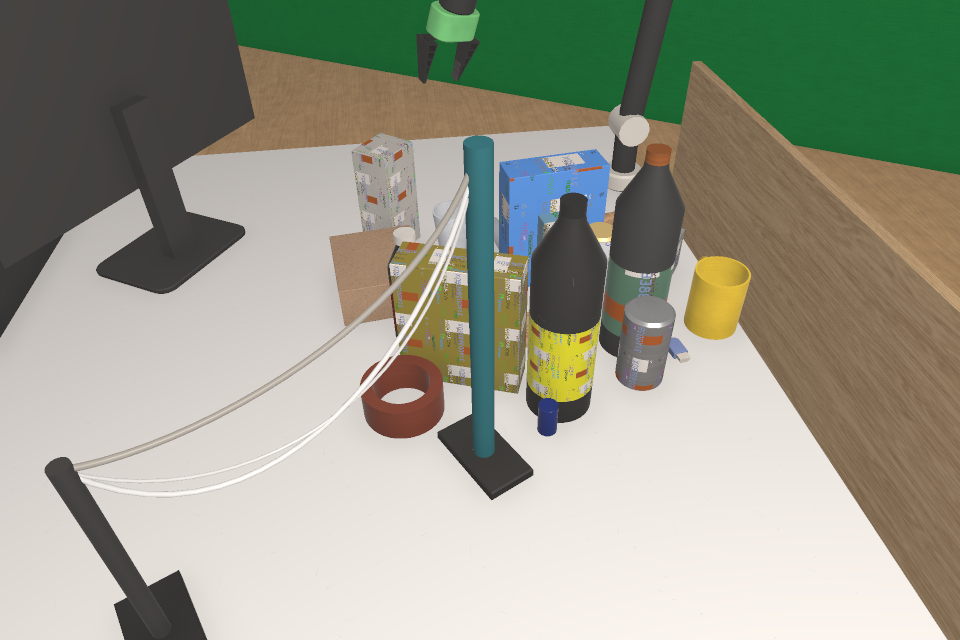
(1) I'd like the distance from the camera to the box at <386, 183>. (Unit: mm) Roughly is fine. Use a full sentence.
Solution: By my estimate, the box at <386, 183> is 1127 millimeters from the camera.
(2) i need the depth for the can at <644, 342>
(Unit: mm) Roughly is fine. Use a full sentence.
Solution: The can at <644, 342> sits 900 millimeters from the camera.
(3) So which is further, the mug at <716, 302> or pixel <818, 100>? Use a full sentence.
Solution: Between the mug at <716, 302> and pixel <818, 100>, the greater distance from the camera belongs to pixel <818, 100>.
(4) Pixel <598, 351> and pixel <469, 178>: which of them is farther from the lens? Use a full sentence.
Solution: Looking at pixel <598, 351> and pixel <469, 178>, the one further back is pixel <598, 351>.
